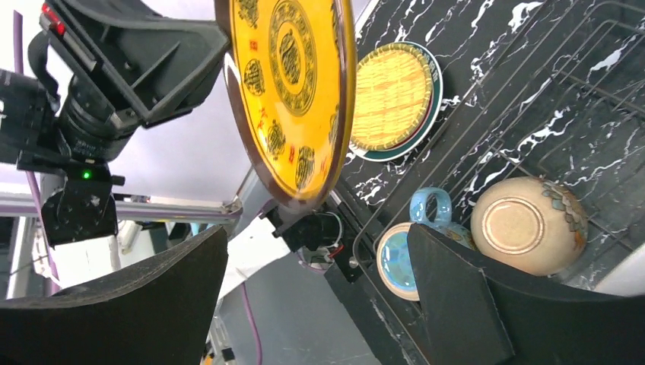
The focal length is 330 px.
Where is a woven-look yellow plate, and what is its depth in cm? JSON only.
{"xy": [392, 76], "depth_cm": 54.7}
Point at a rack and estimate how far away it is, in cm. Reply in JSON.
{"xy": [556, 129], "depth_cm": 39.1}
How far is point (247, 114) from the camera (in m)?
0.21
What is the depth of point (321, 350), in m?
0.61
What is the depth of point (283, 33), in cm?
16.2
